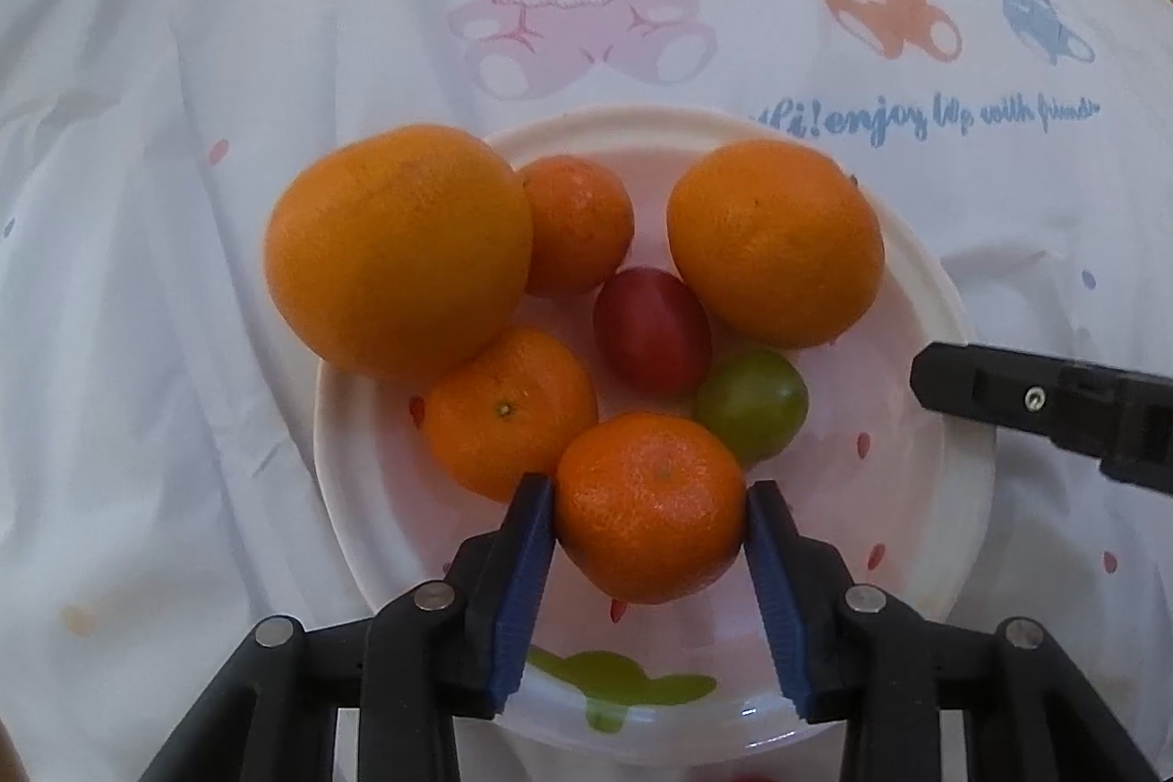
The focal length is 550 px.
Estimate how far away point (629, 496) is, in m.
0.104
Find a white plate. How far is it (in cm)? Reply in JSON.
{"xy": [680, 678], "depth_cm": 12.5}
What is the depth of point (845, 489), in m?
0.163
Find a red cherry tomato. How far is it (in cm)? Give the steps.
Location: (651, 326)
Edge pixels: (652, 268), (652, 395)
Apparent size = 395 - 268 = 127 px
Physical size ≈ 3.5 cm
Depth = focal length * physical size / apparent size = 550 * 3.5 / 127 = 15.2 cm
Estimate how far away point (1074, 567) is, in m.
0.154
